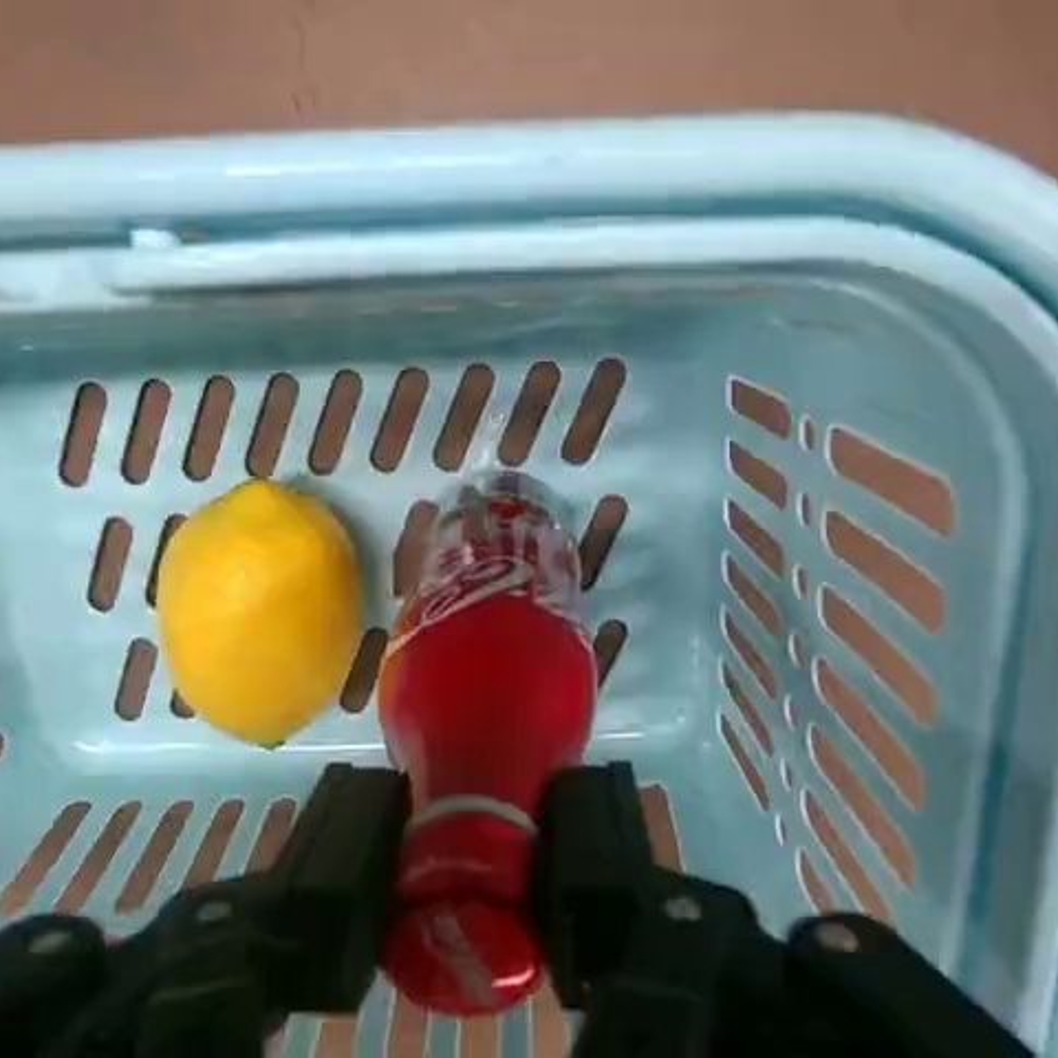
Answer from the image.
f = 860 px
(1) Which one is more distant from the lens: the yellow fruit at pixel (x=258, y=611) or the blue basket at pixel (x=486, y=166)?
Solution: yellow fruit
